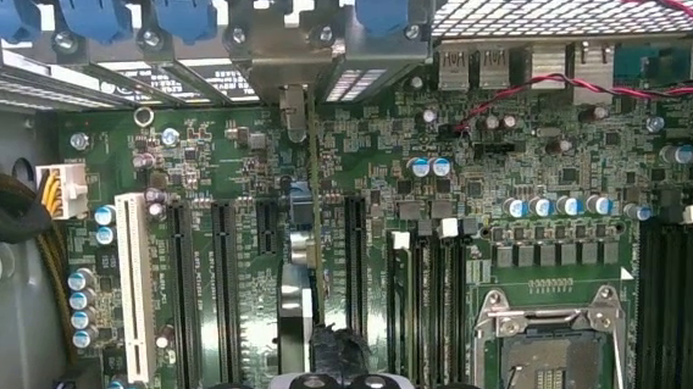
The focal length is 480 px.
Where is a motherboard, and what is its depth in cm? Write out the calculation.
Location: (452, 232)
Edge pixels: (67, 231), (638, 250)
Size in pixels = sqrt((638 - 67)^2 + (250 - 231)^2) = 571 px
Physical size ≈ 27.4 cm
Distance = focal length * physical size / size in pixels = 480 * 27.4 / 571 = 23.0 cm
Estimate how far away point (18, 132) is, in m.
0.202
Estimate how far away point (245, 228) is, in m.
0.226
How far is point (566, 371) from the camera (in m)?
0.236
